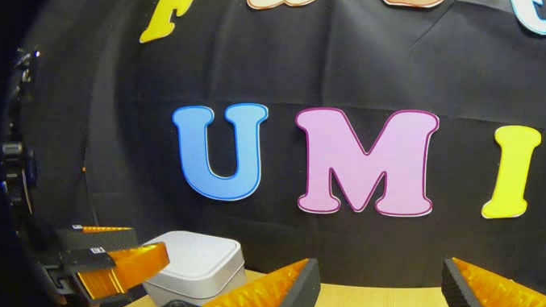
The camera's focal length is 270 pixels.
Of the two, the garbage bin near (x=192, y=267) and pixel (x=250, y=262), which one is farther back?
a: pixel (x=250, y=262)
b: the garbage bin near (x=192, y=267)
a
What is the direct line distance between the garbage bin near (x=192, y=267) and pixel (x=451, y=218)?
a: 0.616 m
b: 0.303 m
a
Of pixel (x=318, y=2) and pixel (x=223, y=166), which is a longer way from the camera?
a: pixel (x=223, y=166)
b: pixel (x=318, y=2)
a
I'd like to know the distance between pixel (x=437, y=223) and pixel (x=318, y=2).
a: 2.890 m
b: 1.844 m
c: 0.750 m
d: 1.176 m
c
